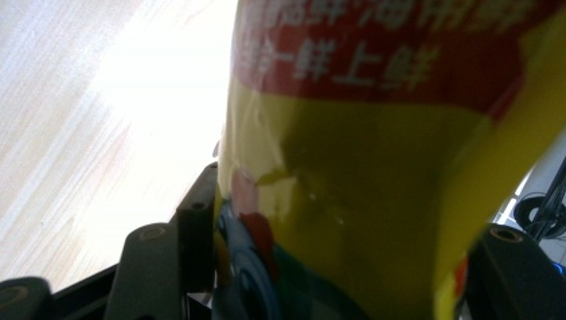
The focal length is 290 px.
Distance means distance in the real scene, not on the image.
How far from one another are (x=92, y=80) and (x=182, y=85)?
0.12 meters

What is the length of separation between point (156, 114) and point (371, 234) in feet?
0.97

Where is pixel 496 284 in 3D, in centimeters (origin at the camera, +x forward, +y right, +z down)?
(5.8, 4.3, 2.5)

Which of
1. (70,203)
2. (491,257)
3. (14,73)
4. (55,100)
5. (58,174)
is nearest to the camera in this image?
(491,257)

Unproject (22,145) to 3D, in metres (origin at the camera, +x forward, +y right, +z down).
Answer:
(0.176, -0.159, -0.009)

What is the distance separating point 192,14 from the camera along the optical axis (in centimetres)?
26.6

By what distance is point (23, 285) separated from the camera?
5.9 centimetres

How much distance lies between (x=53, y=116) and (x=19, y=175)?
0.04 meters

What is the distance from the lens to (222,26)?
12.90 inches

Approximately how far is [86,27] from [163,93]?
11.7 centimetres

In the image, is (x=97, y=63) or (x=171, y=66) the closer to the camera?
(x=97, y=63)

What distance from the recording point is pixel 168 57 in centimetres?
26.7

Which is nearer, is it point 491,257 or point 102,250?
point 491,257

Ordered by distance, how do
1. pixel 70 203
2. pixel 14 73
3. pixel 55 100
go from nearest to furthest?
pixel 14 73 → pixel 55 100 → pixel 70 203

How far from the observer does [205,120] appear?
0.43m

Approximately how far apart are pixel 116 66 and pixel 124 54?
0.01 metres

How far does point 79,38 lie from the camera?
0.569 feet

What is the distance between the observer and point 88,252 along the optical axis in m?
0.32

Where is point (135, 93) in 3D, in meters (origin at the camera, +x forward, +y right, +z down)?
(0.249, -0.127, -0.057)

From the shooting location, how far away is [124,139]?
0.887 feet

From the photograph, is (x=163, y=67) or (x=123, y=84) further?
(x=163, y=67)

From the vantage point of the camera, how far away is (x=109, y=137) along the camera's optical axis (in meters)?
0.25

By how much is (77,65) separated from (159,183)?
0.24 m
